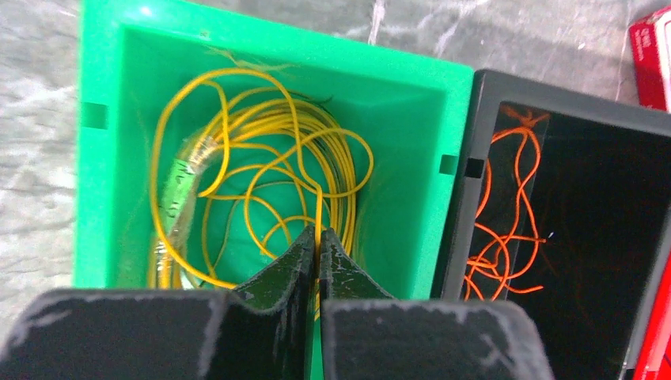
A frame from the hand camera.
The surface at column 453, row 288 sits 0.13 m from the camera.
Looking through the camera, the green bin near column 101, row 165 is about 0.10 m away.
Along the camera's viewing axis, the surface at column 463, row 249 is 0.13 m out.
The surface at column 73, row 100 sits 0.16 m from the camera.
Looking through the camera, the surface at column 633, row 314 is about 0.16 m away.
